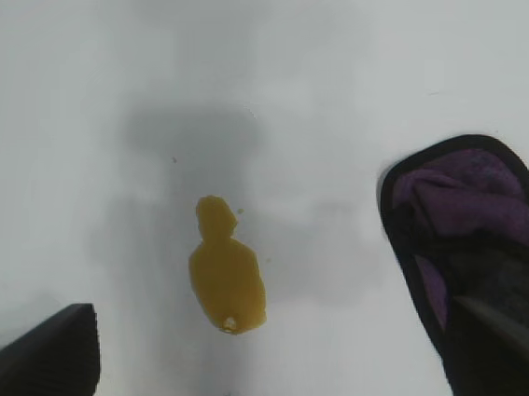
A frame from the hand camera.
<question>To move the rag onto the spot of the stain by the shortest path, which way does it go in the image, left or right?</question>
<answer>left</answer>
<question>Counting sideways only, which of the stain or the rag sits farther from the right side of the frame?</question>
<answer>the stain</answer>
